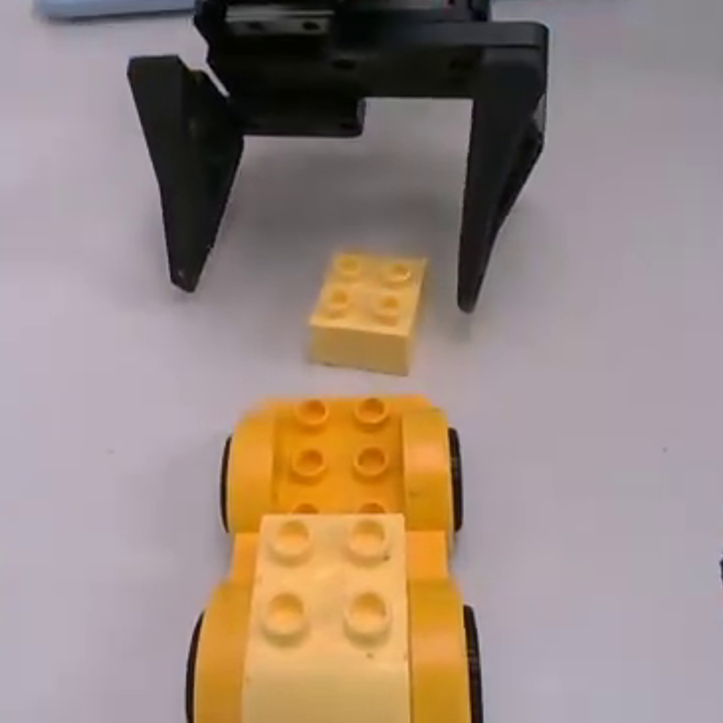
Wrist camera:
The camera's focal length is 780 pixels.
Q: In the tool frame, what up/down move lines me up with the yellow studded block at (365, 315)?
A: 2.0 in down
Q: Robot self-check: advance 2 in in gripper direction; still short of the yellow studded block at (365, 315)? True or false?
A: true
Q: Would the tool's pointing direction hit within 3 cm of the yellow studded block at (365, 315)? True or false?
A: false
